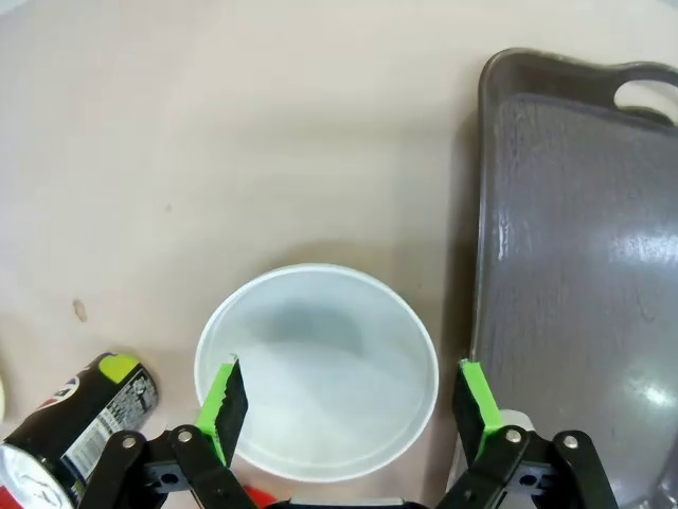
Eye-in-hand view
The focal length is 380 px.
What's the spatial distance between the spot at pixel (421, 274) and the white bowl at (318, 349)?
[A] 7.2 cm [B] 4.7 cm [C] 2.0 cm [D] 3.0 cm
A
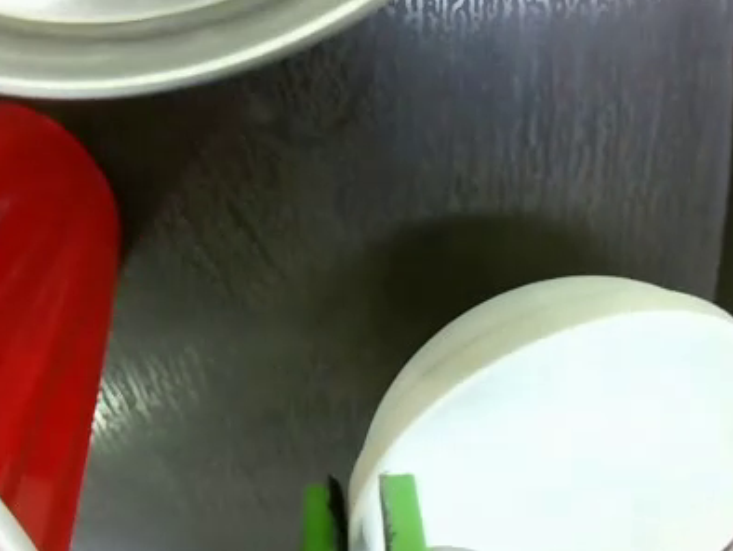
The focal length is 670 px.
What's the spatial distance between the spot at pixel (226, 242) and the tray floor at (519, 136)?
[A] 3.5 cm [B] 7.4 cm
B
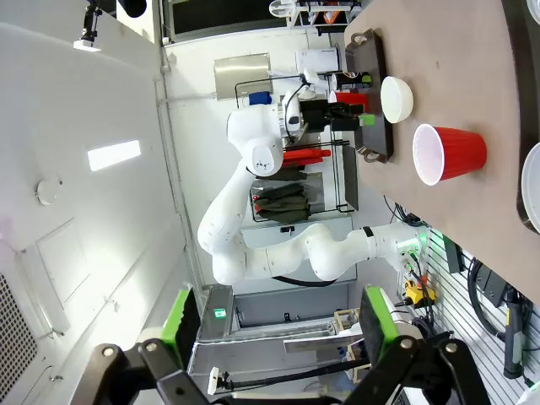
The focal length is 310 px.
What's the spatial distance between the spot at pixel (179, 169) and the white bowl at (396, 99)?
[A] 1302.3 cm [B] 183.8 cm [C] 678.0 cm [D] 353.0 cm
D
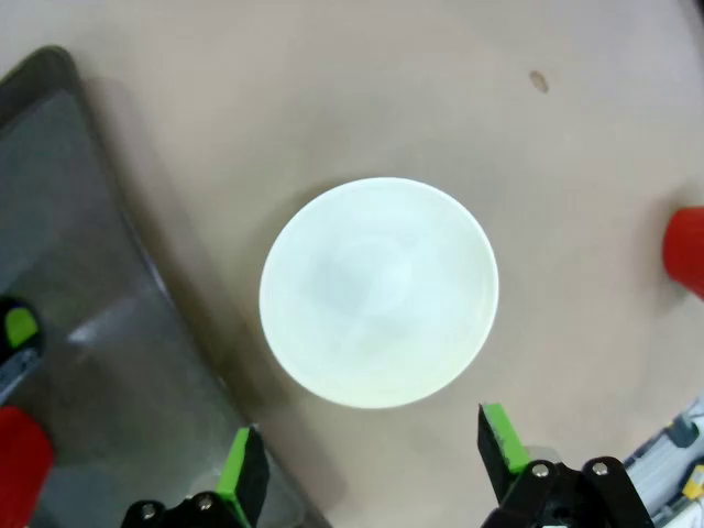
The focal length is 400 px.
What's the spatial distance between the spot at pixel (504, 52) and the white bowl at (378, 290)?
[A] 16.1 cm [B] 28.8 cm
A
